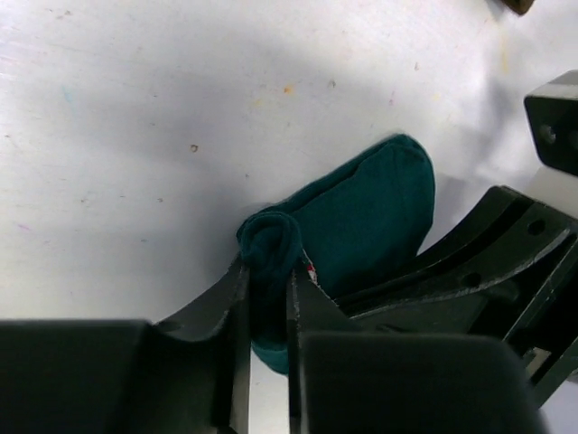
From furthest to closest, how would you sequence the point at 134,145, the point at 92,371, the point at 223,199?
the point at 223,199
the point at 134,145
the point at 92,371

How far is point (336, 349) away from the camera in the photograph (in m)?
0.033

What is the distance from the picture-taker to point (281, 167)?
0.500 ft

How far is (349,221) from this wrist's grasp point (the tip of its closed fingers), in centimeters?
4.9

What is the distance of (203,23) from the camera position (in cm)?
11.5

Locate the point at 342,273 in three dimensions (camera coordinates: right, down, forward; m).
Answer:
(0.029, 0.028, 0.185)

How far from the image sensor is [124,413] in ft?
0.117

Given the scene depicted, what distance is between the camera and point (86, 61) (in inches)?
4.05

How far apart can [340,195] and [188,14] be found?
98mm

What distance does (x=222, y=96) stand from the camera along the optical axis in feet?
0.417

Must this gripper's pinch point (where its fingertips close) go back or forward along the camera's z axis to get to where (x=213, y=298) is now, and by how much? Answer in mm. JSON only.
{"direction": "back", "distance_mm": 55}

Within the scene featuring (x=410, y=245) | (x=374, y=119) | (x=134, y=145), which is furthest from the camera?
(x=410, y=245)

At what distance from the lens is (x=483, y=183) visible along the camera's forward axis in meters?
0.241

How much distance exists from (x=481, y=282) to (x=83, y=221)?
158mm

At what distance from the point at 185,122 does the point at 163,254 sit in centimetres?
5.2

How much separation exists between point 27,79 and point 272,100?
7.8 cm

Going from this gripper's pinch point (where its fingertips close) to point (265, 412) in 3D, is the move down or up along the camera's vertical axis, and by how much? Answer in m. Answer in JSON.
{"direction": "down", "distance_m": 0.103}

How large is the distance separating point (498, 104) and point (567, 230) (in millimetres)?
109

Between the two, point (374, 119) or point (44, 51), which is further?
point (374, 119)

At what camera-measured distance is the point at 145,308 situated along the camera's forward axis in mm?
146

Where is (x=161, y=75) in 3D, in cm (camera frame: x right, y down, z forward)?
(-4.1, -4.7, 11.4)

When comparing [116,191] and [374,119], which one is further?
[374,119]

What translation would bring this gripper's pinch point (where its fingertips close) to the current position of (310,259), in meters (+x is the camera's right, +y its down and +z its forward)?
(0.017, 0.002, 0.023)

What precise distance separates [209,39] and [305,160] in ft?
0.206

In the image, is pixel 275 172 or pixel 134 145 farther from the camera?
pixel 275 172

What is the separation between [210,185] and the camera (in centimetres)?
13.9

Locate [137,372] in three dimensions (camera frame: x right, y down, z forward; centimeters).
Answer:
(-1.6, 1.7, 3.8)
